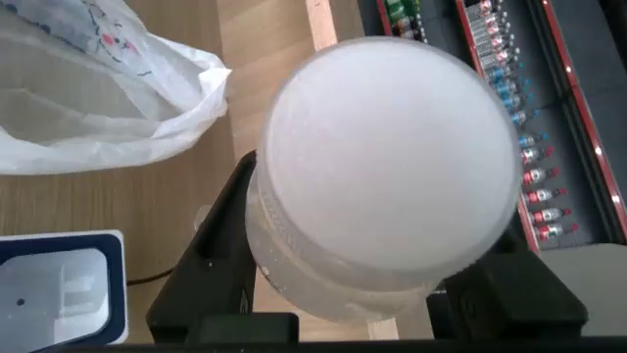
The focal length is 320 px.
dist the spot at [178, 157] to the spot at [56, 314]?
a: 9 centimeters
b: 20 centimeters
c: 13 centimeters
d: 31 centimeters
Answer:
b
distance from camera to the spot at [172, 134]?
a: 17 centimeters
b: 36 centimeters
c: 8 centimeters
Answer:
b
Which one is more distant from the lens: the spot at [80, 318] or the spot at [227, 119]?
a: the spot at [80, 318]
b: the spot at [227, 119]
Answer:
b
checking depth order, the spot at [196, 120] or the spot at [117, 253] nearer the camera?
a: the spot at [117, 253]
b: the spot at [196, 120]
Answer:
a
